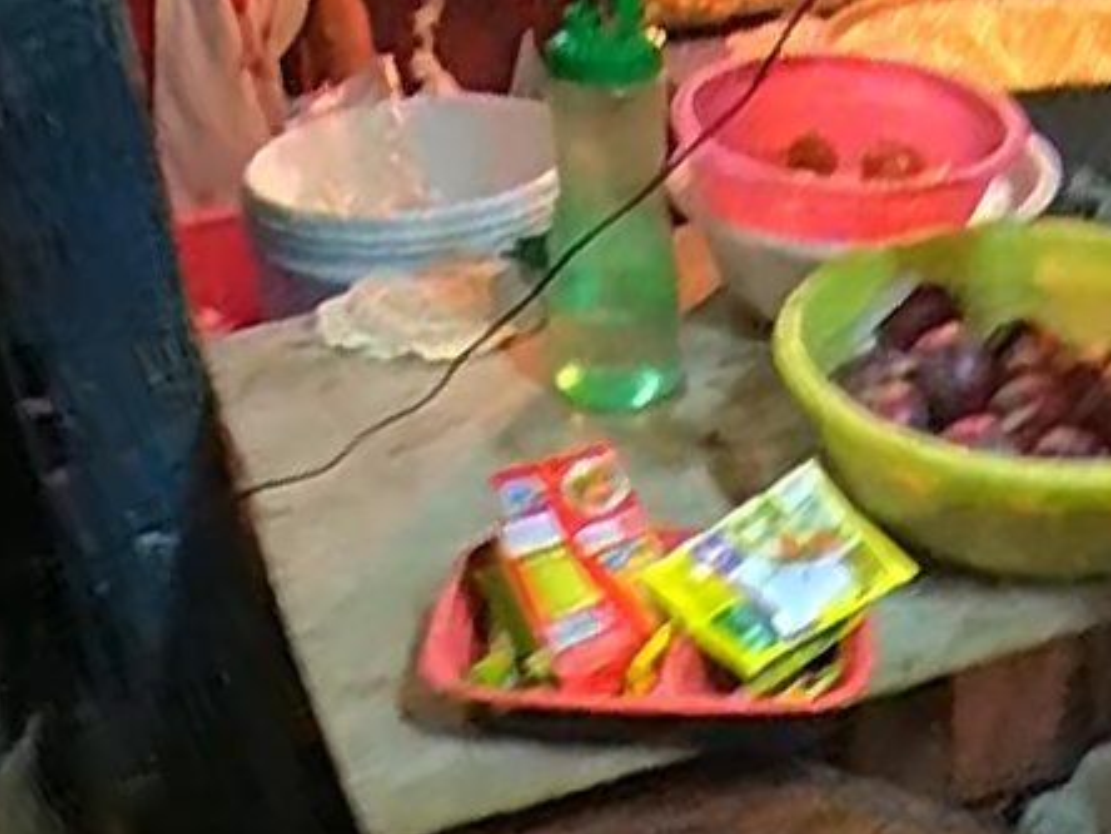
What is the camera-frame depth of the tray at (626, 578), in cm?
80.0
